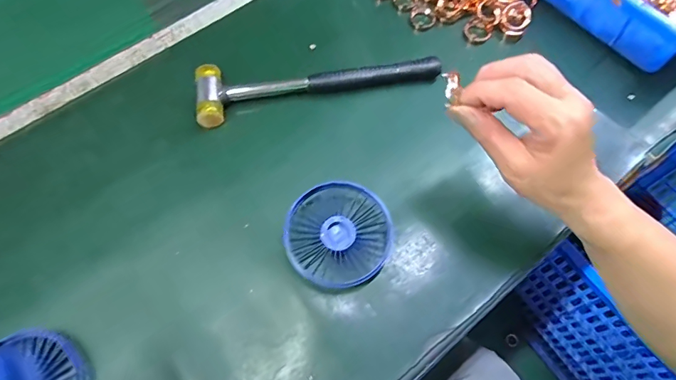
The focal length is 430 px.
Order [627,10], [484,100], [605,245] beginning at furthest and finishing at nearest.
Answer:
[627,10], [605,245], [484,100]

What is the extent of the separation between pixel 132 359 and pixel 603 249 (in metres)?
0.37

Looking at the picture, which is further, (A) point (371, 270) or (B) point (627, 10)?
(B) point (627, 10)

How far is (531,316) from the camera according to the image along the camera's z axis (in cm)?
94.6

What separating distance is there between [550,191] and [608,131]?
173 mm

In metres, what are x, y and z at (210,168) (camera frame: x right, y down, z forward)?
(-0.121, -0.021, 0.404)

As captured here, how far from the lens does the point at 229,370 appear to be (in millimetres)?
327

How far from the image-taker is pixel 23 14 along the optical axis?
20.68 inches

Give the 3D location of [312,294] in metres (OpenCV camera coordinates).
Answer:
(-0.021, 0.086, 0.352)

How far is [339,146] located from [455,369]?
294 mm

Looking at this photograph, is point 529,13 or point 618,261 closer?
point 618,261

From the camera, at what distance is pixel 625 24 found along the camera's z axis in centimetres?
41.5

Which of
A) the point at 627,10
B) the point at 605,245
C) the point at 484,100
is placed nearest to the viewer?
the point at 484,100

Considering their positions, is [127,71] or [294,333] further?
[127,71]

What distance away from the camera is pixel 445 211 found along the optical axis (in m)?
0.40

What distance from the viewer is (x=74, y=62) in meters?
0.56

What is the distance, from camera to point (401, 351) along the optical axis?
33.3cm

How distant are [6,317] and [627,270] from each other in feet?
1.58

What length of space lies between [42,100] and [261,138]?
0.738 ft

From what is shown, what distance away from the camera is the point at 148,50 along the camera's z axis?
0.46 metres

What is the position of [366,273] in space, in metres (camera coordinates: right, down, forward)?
(0.024, 0.069, 0.352)

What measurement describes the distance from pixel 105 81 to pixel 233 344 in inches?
11.78

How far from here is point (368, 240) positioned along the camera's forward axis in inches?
14.17
